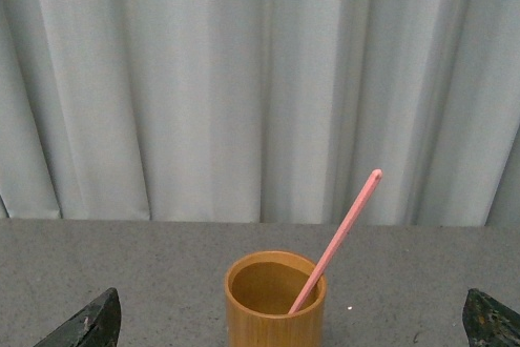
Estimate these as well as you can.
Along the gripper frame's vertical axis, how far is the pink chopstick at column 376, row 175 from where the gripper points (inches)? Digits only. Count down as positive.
2

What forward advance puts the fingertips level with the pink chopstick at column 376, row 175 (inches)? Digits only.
7

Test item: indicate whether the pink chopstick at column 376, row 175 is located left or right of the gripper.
right

